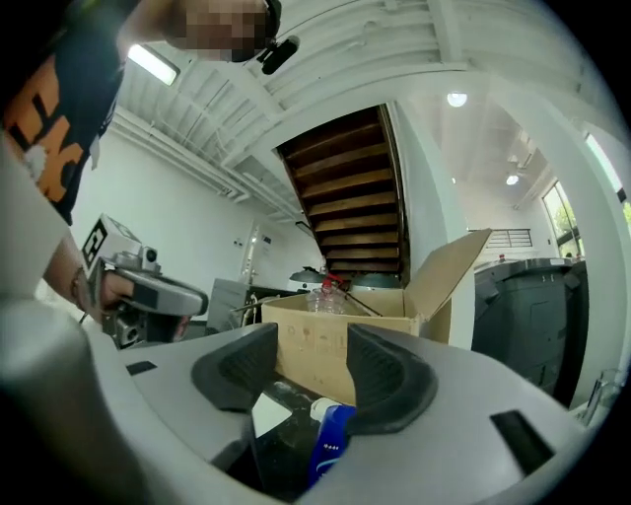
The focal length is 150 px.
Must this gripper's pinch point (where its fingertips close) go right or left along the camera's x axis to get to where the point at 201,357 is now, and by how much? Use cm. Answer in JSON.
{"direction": "left", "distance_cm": 3.5}

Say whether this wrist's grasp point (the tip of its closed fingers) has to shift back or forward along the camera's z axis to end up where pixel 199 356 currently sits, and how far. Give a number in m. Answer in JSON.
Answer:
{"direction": "back", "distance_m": 0.067}

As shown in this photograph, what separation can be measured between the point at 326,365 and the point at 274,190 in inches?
106.67

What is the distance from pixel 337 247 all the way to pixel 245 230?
1.769 metres

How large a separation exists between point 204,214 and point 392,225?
279.7 centimetres

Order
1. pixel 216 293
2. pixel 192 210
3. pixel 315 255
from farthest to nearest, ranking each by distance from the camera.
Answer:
1. pixel 315 255
2. pixel 192 210
3. pixel 216 293

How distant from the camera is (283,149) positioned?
1.671m

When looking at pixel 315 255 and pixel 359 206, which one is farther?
pixel 315 255

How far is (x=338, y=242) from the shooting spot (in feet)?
7.606

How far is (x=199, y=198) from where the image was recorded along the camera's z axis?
195.0 centimetres

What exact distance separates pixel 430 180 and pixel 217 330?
5.457ft

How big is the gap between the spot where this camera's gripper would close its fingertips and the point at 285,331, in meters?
0.425

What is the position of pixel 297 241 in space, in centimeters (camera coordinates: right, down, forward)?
(-49.1, -23.9, 399.4)

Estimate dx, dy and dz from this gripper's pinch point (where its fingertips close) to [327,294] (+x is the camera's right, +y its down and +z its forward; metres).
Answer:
(0.078, 0.201, 0.719)

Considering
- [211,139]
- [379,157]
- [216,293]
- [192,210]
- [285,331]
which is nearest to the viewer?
[285,331]

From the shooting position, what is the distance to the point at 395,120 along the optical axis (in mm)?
1191

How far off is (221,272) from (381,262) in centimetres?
264.2

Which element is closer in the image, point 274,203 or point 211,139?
point 211,139

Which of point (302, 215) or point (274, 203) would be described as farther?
point (302, 215)

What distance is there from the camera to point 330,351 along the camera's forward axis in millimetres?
361

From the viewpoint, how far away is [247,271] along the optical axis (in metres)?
2.663

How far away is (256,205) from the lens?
2936 millimetres

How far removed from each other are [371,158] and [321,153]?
0.577 metres

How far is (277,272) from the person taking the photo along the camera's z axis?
332.6 centimetres

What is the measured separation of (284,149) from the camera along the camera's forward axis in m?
1.683

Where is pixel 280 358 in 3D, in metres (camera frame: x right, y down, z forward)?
(-0.126, 0.393, 0.459)

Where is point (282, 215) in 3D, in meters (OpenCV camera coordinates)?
(-0.730, -0.767, 3.206)
